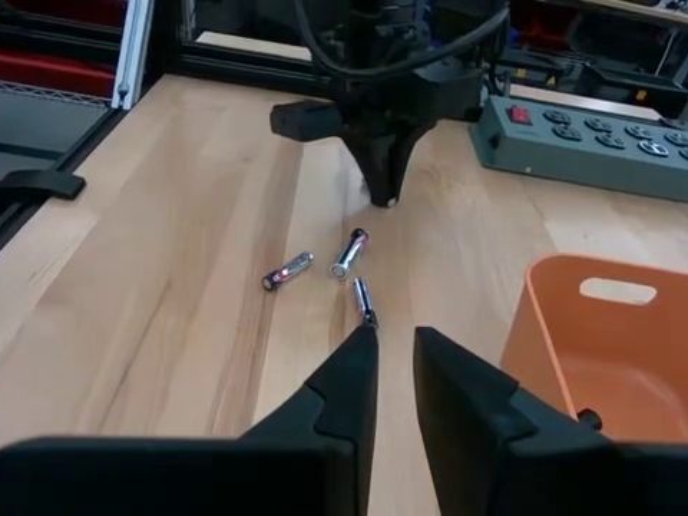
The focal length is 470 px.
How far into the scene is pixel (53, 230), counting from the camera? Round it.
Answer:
33 cm
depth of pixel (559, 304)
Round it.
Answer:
27 cm
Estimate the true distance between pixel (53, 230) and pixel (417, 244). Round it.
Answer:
27 cm
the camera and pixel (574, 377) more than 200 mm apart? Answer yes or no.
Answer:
Yes
